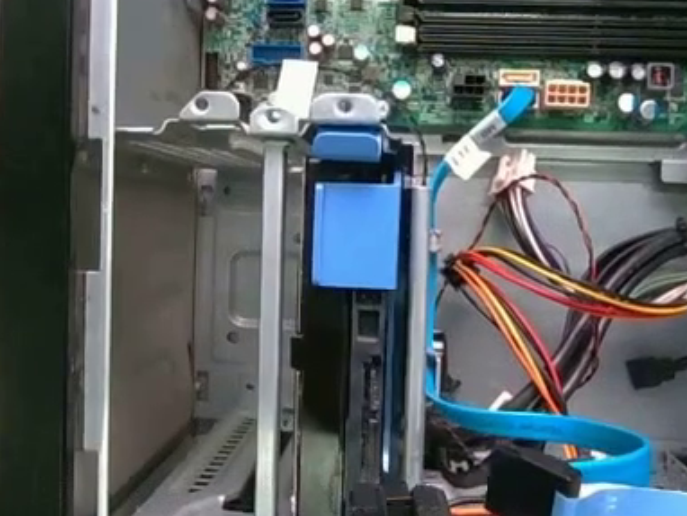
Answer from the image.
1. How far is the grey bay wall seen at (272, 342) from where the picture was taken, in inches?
7.3 in
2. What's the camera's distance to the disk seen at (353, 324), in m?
0.184 m
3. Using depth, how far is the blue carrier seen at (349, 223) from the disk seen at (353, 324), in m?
0.026 m
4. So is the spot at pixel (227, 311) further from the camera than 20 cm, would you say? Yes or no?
yes
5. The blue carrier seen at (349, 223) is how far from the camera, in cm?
17.8 cm
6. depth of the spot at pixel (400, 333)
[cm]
18.9 cm
